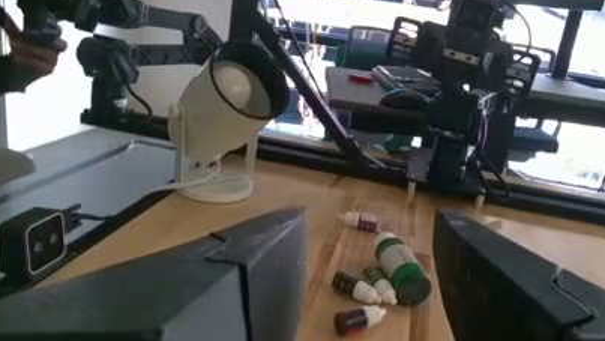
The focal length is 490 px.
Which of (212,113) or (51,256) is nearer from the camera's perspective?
(51,256)

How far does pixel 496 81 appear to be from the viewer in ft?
1.876

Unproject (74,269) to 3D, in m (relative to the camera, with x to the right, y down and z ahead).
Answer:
(-0.206, 0.089, 0.458)

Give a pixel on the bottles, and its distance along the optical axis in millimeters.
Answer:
(383, 271), 491 millimeters

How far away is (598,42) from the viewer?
3.169 metres

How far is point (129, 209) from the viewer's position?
58.1 cm

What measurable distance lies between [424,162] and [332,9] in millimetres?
2842

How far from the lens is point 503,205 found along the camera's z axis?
0.755 metres

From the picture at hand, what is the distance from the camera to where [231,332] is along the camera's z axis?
62 mm

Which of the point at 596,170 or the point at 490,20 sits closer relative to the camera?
the point at 490,20

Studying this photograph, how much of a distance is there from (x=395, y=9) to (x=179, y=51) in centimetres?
297.8

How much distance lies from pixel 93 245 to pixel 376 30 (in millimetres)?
3178

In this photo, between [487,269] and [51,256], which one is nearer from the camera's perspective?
[487,269]

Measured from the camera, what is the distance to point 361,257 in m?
0.545

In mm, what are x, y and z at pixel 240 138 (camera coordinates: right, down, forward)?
(-75, -39, 602)

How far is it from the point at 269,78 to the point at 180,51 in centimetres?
13.0

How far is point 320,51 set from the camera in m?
3.523

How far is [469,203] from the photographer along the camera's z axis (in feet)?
2.444
